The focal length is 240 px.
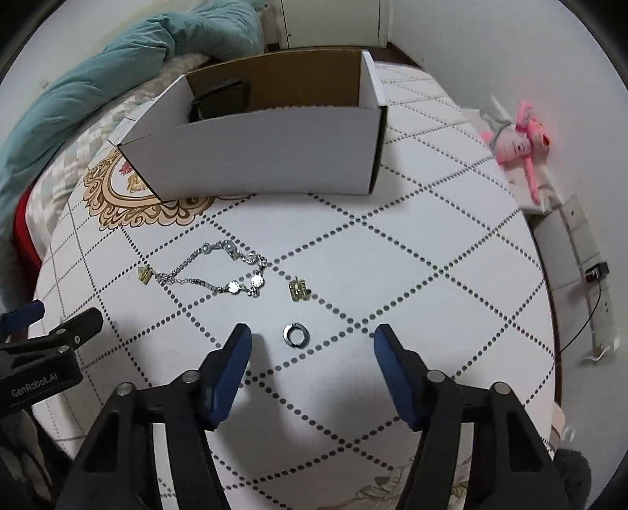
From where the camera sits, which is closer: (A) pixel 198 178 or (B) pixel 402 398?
(B) pixel 402 398

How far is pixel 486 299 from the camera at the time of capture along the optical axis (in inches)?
4.93

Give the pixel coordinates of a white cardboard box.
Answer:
(267,153)

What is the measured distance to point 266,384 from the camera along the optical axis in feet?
0.387

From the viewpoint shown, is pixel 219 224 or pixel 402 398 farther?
pixel 219 224

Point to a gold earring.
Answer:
(299, 290)

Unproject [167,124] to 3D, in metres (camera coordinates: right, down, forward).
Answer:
(-0.128, -0.126, 0.158)

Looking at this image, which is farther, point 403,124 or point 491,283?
point 403,124

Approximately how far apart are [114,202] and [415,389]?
299 millimetres

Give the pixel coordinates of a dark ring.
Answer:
[296,335]

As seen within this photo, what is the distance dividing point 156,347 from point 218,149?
5.20 inches

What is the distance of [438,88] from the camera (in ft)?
0.776

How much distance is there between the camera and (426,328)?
0.405 ft

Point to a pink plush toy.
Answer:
(517, 142)

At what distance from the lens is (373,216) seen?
0.155 m

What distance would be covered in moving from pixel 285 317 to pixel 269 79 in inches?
8.03

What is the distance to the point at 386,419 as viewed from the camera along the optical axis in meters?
0.106

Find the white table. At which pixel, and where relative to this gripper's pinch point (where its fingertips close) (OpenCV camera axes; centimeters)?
(431,274), offset (7.2, -3.2, 0.6)

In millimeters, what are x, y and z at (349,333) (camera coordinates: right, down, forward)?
(20, 36, 126)

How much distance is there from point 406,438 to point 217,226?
0.590 ft

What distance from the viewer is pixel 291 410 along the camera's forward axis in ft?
0.366

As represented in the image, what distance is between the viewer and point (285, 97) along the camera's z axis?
0.621 feet

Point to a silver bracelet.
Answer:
(220,270)
